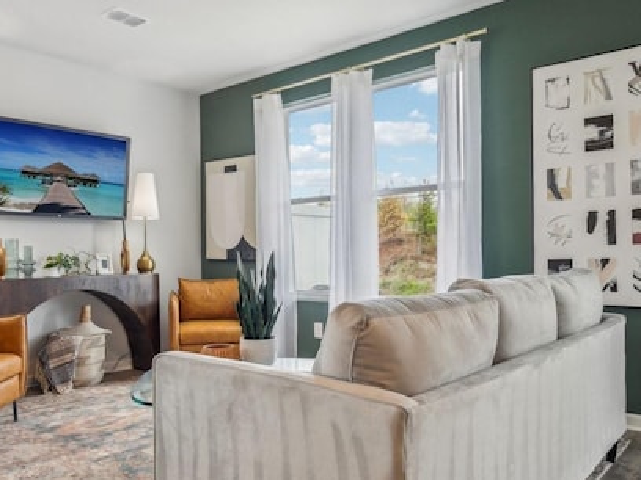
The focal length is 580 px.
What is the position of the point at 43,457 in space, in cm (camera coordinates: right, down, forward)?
(-132, 103, 262)

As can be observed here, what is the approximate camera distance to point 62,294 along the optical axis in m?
4.10

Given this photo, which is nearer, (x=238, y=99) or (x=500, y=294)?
(x=500, y=294)

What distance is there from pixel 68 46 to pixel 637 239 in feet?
12.8

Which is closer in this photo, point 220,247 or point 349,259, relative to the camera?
point 349,259

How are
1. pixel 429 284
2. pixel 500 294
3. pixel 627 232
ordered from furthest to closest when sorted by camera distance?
pixel 429 284
pixel 627 232
pixel 500 294

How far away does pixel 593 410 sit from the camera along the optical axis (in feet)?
7.61

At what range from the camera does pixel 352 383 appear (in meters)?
1.36

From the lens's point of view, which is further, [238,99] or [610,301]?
[238,99]

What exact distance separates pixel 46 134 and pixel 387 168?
2.57 meters

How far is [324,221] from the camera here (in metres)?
4.76

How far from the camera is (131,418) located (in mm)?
3300

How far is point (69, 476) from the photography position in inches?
94.6

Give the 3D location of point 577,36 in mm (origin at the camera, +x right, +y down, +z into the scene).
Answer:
(1444, -1153, 3447)

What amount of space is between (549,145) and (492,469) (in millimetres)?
2463

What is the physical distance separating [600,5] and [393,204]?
1727 mm

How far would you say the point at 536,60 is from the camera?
359cm

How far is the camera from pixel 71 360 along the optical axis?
12.9 feet

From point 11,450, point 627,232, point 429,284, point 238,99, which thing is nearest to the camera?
point 11,450

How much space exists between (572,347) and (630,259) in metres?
1.41

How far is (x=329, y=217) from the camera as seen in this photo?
469cm

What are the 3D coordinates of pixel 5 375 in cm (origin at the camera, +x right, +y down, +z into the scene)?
(-170, 74, 297)

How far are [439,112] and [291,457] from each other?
9.74 ft
